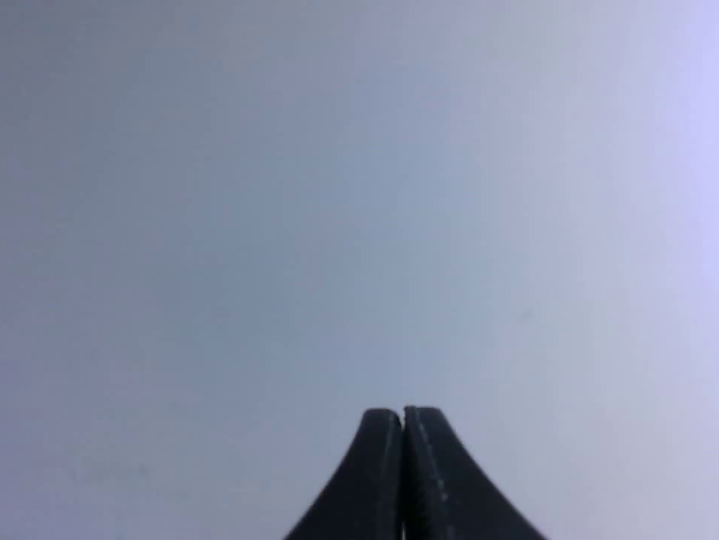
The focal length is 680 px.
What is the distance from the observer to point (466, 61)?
2.120 feet

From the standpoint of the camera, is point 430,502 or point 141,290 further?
point 141,290

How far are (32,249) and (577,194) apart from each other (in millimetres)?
551

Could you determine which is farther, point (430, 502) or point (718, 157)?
point (718, 157)

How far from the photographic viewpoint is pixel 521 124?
0.652m

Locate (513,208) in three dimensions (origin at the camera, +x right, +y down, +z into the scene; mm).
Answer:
(151, -61, 664)

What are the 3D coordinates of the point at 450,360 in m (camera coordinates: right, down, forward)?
(0.093, 0.093, 0.690)

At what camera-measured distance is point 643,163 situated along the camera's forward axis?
0.648 meters

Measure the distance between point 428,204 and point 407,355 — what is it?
0.155m

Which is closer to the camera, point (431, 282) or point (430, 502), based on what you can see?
point (430, 502)

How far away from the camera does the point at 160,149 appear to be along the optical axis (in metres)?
0.683

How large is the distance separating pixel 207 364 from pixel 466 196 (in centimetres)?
31.7

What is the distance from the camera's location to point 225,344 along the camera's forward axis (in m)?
0.708

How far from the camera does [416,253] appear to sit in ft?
2.230

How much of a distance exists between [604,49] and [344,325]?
0.364m

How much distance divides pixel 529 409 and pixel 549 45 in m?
0.356

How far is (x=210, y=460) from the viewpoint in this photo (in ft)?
2.380

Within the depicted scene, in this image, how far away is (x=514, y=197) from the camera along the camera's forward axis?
0.663 metres

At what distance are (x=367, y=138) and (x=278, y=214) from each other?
116mm

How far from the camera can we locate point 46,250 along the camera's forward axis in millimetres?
708

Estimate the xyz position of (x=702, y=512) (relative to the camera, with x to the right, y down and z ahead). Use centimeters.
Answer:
(34.4, 24.3, 67.0)
